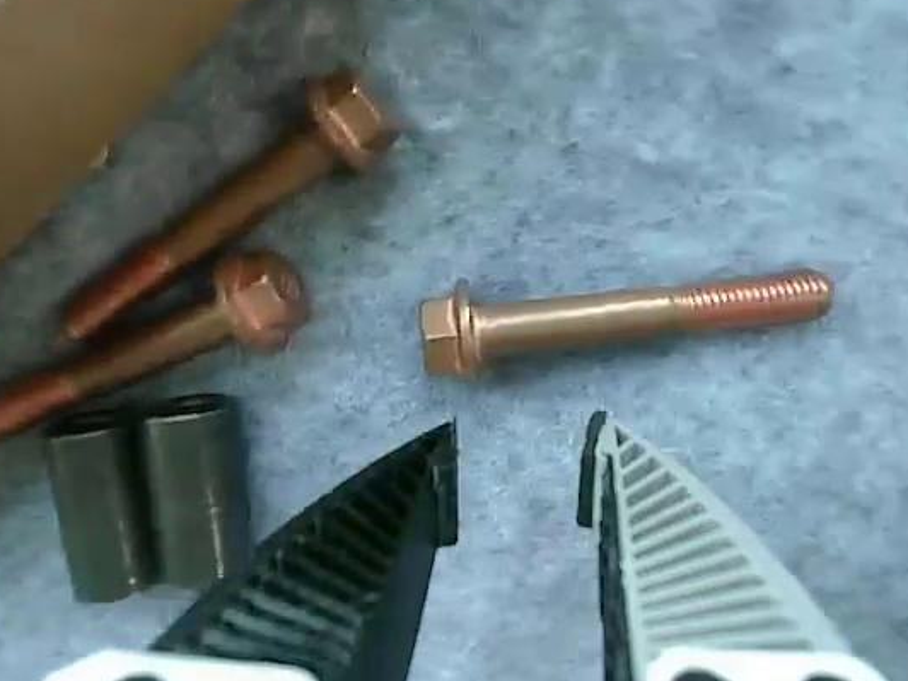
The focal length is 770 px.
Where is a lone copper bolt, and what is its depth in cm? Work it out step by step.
Location: (623, 316)
Edge pixels: (422, 336), (820, 273)
Apparent size = sqrt((820 - 422)^2 + (336 - 273)^2) = 403 px
Actual size: about 7.2 cm
Distance = focal length * actual size / apparent size = 770 * 7.2 / 403 = 13.8 cm
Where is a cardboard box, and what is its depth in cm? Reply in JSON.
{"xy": [89, 40], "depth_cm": 11.1}
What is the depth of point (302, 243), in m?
0.146
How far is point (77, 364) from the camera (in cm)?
14.5
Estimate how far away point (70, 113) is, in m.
0.124
